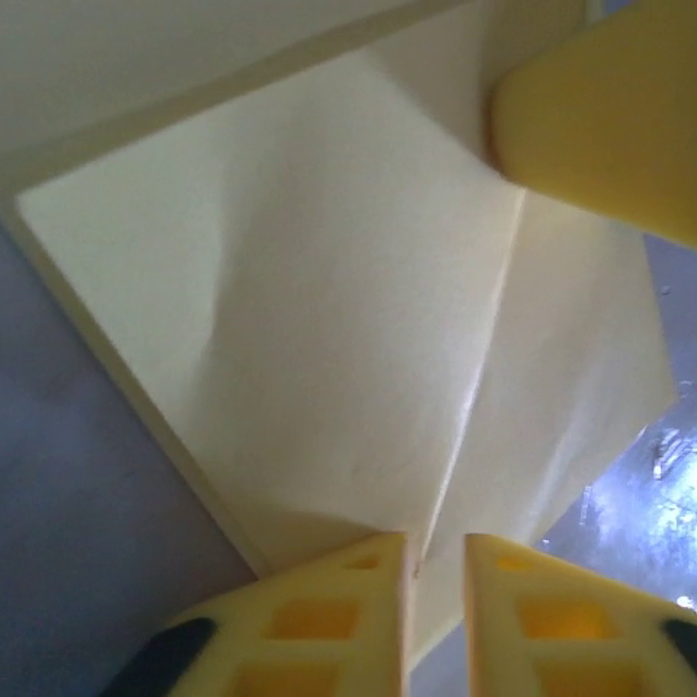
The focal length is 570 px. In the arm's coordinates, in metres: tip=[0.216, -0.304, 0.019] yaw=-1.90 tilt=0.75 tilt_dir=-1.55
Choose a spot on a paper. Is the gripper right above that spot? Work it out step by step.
Paper: at (363, 337)
Where the gripper would land: (416, 547)
Error right in the picture ~ -0.011 m
Error up in the picture ~ 0.038 m
Picture right, in the arm's axes = (cos(yaw), sin(yaw)) = (cos(-1.90), sin(-1.90)) = (-0.323, -0.946)
Picture up, in the arm's axes = (-sin(yaw), cos(yaw)) = (0.946, -0.323)
Move = error right * picture right + error up * picture up = -0.011 * (-0.323, -0.946) + 0.038 * (0.946, -0.323) = (0.040, -0.002) m
Target = tip + move = (0.216, -0.304) + (0.040, -0.002) = (0.256, -0.306) m
Distance to move = sqrt(0.040**2 + (-0.002)**2) = 0.040 m
Lined up (within 0.02 m)? 0.040 >= 0.02, so no
